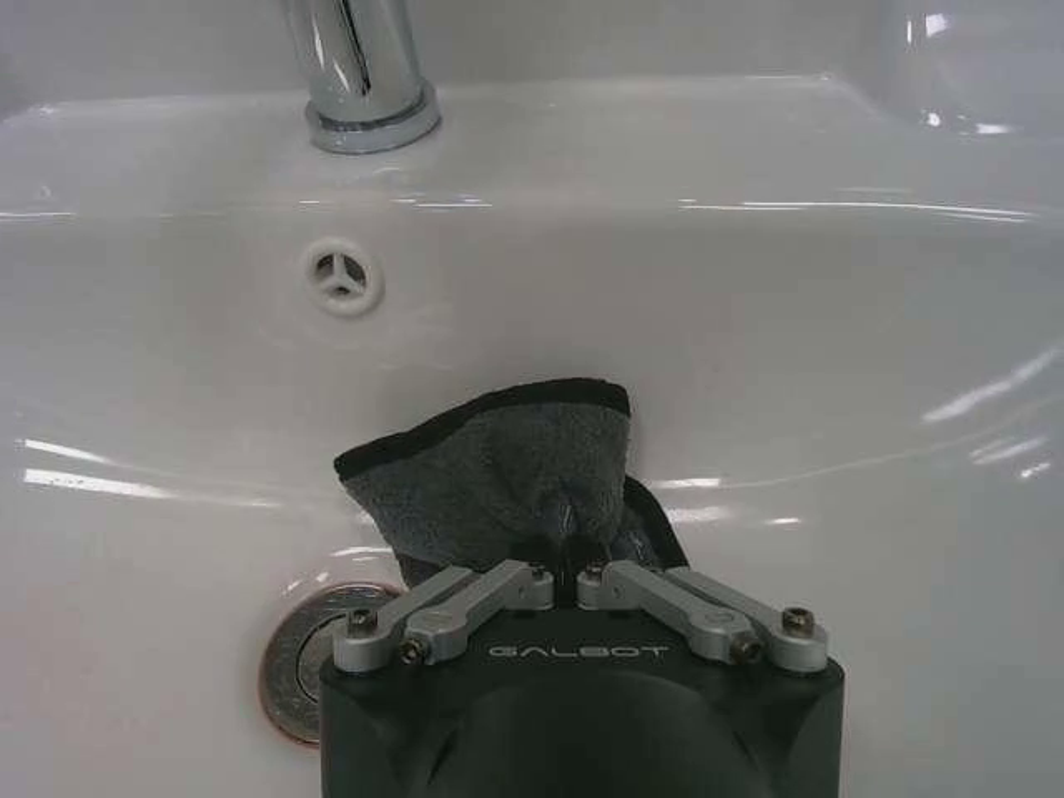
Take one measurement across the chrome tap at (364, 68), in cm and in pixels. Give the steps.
Physical size ~ 4.2 cm
Opposite edges: (306, 82), (416, 57)
Size in the image = sqrt((416 - 306)**2 + (82 - 57)**2) = 113 px
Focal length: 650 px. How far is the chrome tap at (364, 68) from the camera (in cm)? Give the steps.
Depth = focal length * physical size / size in the image = 650 * 4.2 / 113 = 24.2 cm
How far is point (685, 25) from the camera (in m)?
0.251
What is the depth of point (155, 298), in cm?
24.6
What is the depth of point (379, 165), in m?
0.238
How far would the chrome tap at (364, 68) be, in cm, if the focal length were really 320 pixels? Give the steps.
Depth = focal length * physical size / size in the image = 320 * 4.2 / 113 = 11.9 cm
